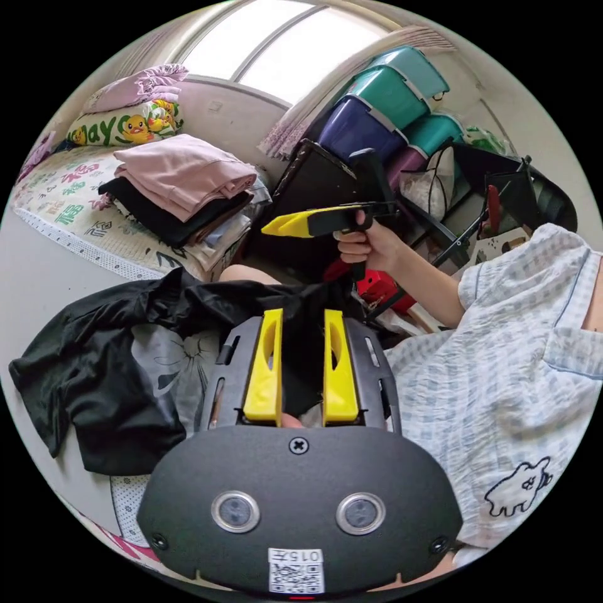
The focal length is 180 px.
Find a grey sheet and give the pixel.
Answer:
[31,282]

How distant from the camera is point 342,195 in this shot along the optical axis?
2.763ft

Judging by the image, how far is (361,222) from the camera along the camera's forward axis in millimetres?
193

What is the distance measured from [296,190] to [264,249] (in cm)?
43.8

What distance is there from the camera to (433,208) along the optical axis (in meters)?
0.56

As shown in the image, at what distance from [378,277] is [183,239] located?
67.1 cm

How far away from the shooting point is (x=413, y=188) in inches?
24.71

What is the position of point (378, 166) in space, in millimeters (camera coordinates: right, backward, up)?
(99, -176, 189)

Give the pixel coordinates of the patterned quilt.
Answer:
[69, 207]

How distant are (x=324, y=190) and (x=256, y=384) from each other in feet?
3.32

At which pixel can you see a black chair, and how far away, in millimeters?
(314, 188), 815 millimeters

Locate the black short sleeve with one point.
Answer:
(107, 370)

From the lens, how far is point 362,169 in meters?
0.19

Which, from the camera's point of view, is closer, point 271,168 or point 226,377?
point 226,377

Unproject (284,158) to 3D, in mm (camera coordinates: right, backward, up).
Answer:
(-145, -1004, 1088)

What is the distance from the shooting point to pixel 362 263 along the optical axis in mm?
250

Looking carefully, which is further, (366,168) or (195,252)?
(195,252)

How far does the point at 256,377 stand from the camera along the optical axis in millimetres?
74

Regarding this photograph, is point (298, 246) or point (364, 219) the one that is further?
point (298, 246)

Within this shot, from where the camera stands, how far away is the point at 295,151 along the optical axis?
0.90 m

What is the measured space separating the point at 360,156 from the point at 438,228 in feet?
1.76
